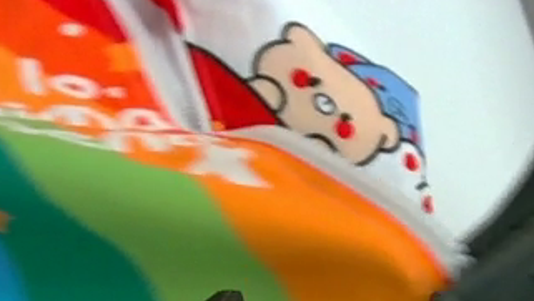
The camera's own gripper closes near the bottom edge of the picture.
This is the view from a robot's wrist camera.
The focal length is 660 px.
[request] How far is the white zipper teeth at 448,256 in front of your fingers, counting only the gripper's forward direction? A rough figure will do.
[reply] 2 cm
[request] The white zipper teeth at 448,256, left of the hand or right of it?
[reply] Right
